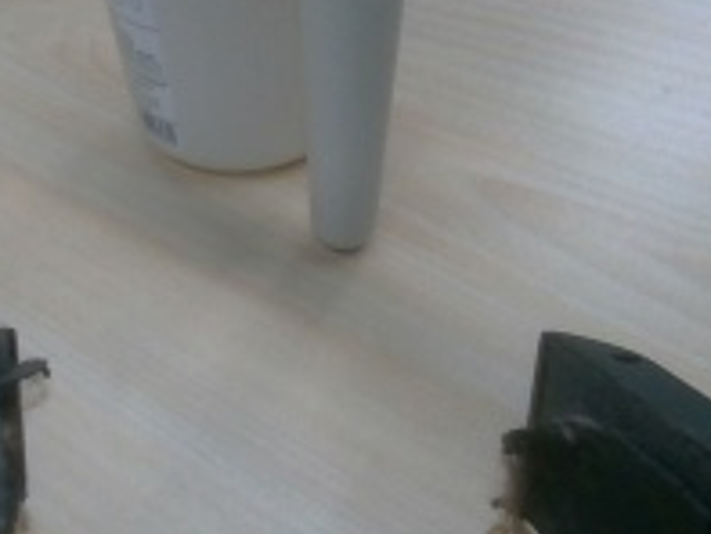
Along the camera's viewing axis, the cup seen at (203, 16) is 7.6 in out.
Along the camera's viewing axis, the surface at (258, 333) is 7.7 in out.
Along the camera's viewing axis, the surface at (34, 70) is 10.8 in out.
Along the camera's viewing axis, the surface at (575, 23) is 11.4 in out.
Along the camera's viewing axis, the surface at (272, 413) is 7.1 in out.
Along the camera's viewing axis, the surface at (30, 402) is 7.1 in out.
